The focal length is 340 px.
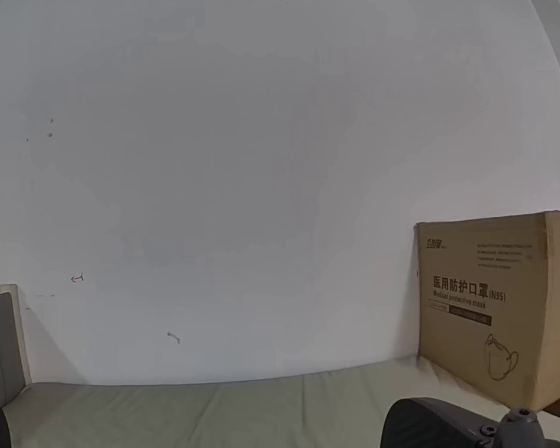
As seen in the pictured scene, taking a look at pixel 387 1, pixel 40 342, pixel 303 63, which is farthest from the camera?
pixel 387 1

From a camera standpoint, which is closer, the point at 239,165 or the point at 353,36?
the point at 239,165

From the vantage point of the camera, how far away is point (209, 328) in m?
1.085

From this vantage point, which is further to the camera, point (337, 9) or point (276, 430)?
point (337, 9)

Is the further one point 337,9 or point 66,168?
point 337,9

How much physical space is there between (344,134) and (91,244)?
99.3 centimetres

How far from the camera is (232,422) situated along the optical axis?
782 mm

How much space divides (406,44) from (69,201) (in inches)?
60.02

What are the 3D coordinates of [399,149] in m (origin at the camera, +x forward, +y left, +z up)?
(1.262, -0.476, 0.286)

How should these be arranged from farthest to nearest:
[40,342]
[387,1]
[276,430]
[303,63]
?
[387,1] > [303,63] > [40,342] > [276,430]

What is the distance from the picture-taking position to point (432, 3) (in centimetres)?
137.3

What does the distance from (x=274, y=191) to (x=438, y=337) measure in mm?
785

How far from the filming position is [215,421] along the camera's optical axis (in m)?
0.782

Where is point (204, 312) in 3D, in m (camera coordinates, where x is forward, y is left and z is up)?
(1.085, 0.248, -0.301)

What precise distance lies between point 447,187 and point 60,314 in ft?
5.153

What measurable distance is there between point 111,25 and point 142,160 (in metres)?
0.611

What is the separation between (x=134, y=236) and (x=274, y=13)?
1039mm

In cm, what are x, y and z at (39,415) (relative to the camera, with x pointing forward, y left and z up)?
(68.8, 66.4, -57.0)

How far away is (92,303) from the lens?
101.0cm

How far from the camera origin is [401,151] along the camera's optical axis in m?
1.264

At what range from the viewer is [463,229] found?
980 mm

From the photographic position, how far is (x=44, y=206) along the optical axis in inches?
39.05

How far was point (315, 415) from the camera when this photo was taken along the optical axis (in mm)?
815
